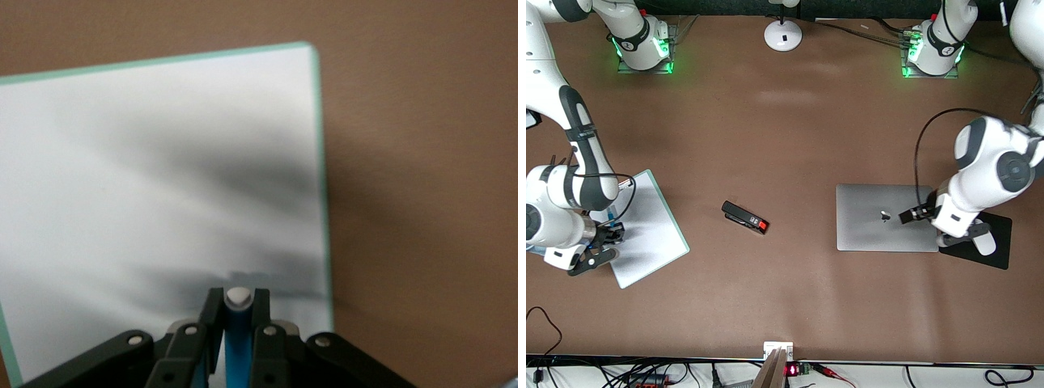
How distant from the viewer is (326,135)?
17.5 cm

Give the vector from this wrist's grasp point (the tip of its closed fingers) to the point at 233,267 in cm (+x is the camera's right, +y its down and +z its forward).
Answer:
(-0.6, -1.6, 2.7)

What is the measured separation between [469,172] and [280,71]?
0.393 ft

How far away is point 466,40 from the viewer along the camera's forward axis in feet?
0.53

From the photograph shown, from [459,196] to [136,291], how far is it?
20.2cm

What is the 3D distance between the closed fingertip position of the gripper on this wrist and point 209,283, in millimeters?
36

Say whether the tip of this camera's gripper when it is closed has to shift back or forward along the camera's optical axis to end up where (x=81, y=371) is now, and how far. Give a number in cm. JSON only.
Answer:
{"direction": "back", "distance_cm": 6.9}

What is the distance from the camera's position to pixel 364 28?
16.3 centimetres

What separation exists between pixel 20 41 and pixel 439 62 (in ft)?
0.75

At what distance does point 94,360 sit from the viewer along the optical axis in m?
0.10

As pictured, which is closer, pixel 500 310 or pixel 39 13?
pixel 39 13

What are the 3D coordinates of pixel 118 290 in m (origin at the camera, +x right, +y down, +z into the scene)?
(-0.090, 0.060, 0.197)

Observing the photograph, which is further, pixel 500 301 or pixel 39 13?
pixel 500 301

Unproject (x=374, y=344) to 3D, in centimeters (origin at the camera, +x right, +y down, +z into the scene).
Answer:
(7.2, 9.6, 19.9)

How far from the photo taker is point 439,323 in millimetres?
194

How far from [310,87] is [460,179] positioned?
0.10 metres

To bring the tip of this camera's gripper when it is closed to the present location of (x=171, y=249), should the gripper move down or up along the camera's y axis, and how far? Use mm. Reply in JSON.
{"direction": "up", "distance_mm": 27}

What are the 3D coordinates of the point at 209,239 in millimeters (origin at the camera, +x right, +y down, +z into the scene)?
(-30, 27, 188)

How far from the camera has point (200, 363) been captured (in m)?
0.10

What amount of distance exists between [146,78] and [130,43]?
2.1cm

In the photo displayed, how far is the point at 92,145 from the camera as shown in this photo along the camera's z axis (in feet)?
0.59

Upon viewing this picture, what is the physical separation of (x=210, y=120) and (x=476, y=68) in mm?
145

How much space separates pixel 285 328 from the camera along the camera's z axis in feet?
0.46

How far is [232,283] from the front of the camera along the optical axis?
0.19 m
